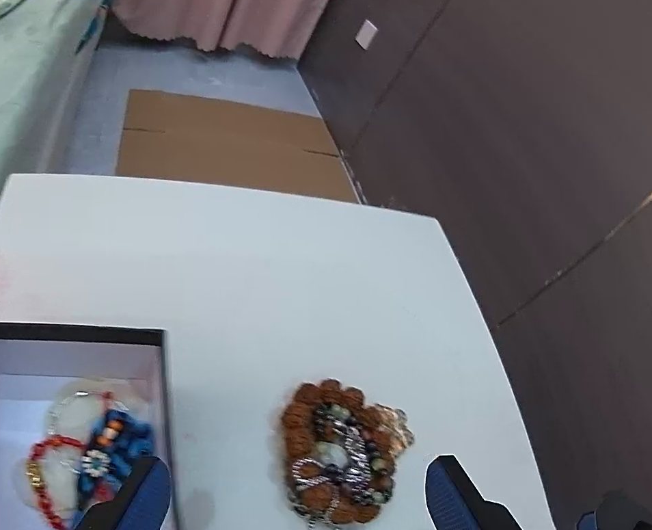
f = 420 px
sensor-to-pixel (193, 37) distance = 55.3 in
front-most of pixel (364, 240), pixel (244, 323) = pixel (244, 323)
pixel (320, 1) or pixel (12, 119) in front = pixel (12, 119)
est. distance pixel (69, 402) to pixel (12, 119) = 12.8 in
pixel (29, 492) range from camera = 6.1 in
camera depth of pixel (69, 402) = 7.7 in
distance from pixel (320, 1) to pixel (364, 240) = 56.5 in
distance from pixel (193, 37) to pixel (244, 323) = 59.9 in
